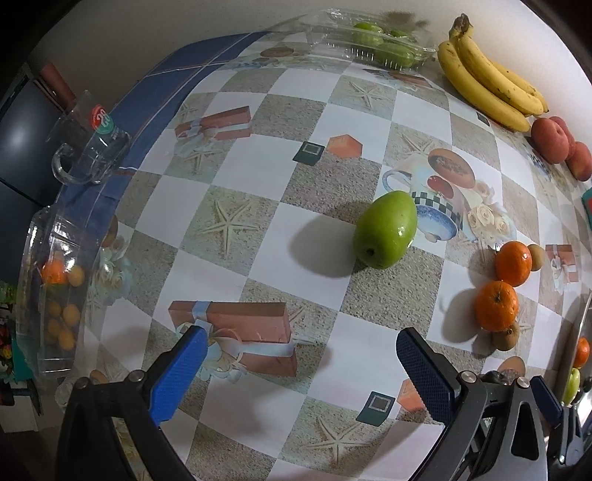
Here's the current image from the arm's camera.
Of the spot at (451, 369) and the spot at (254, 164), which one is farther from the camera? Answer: The spot at (254, 164).
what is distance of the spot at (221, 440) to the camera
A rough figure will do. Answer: ~11 cm.
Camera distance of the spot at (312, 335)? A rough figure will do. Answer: ~14 cm.
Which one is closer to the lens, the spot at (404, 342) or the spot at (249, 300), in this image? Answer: The spot at (404, 342).
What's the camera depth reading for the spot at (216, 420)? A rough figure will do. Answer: ~12 cm.
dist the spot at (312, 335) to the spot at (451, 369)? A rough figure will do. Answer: ~9 cm.
